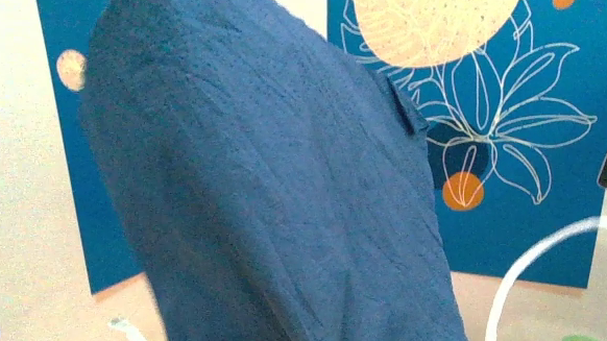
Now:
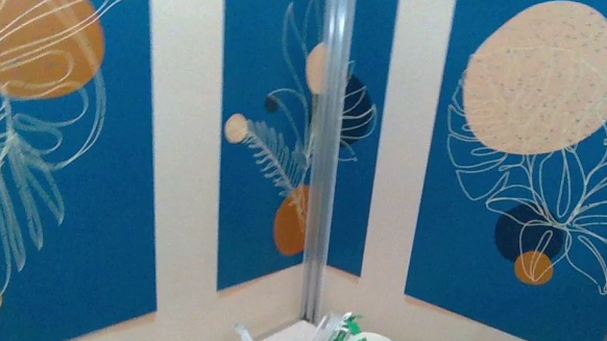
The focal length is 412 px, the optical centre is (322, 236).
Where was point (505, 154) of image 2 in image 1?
[412, 70]
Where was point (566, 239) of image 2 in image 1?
[492, 152]
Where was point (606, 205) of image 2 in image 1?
[526, 106]
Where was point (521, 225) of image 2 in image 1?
[443, 147]
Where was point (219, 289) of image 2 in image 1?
[95, 292]
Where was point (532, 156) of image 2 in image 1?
[441, 67]
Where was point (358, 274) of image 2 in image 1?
hidden
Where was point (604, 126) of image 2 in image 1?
[510, 18]
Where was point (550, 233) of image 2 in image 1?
[473, 148]
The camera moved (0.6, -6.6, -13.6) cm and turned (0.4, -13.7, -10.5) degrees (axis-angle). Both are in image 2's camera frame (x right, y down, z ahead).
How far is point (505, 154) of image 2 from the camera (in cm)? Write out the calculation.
In image 1: (412, 70)
Lens distortion: small
Without the rotation = (412, 70) rotated by (-0.4, 13.7, 10.5) degrees = (555, 88)
Disparity in y = 88 - 154 = -66 px
Pixels from centre = 88 - 236 = -148 px
Depth = (focal length * move down - pixels from centre * move ahead) / disparity = (412 * (-6.6) - (-148) * (-13.6)) / (-66) = (-2719.2 - 2012.8) / (-66) = -4732 / (-66) = 71.7 cm
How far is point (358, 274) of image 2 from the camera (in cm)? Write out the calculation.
In image 1: hidden, so can't triangulate
Depth by eye ≈ 93.7 cm
